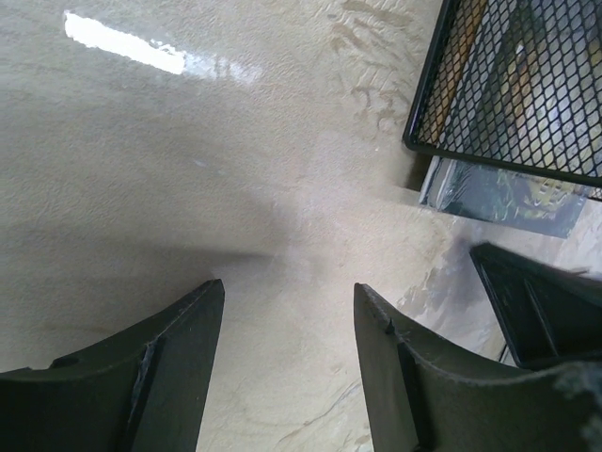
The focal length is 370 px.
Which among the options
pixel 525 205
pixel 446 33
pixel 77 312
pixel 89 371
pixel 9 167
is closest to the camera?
pixel 89 371

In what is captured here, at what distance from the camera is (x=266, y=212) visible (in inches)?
6.04

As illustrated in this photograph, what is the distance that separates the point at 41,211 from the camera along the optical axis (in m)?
0.106

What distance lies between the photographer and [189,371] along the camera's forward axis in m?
0.106

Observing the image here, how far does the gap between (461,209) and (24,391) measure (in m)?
0.188

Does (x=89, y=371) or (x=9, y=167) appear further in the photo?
(x=9, y=167)

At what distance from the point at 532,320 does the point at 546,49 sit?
16.5 cm

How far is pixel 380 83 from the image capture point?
6.57 inches

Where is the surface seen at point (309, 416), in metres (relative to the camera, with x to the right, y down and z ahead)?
(0.002, 0.115, 0.223)

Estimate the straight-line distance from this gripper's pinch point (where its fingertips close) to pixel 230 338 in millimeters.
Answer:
40

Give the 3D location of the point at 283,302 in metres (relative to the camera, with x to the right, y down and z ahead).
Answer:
(-0.011, 0.035, 0.177)

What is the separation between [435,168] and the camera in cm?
18.2

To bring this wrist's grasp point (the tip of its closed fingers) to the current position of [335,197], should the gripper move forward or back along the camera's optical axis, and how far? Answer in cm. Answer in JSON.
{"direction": "forward", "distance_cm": 2.6}

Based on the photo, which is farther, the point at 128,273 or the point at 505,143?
the point at 505,143

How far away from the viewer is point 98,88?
0.104m

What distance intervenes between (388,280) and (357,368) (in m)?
0.063

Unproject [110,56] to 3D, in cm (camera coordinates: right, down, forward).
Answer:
(-5.6, -4.9, 10.3)

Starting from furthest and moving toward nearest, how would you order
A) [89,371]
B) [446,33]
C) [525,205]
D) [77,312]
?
1. [525,205]
2. [446,33]
3. [77,312]
4. [89,371]

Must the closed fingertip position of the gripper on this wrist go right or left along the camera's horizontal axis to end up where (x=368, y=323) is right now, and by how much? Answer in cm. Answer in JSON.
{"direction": "right", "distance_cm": 2.7}

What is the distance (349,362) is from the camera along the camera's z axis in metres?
0.229

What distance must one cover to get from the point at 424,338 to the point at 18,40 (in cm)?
12.5

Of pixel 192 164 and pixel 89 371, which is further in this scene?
pixel 192 164

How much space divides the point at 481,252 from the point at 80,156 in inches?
9.14

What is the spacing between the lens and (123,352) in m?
0.078

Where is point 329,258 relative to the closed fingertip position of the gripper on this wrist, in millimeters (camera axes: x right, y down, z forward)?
(20, -10, 38)

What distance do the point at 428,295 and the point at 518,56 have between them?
16.1 centimetres

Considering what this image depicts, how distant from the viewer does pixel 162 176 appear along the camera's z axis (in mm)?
123
